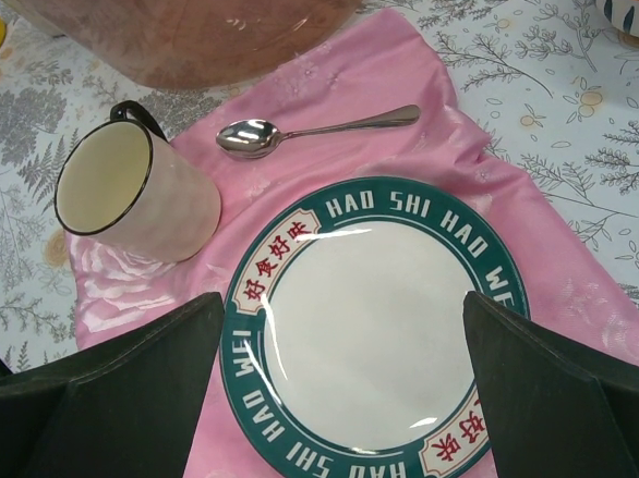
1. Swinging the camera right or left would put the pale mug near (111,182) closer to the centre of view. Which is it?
Left
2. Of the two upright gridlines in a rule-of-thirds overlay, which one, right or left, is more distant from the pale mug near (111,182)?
Right
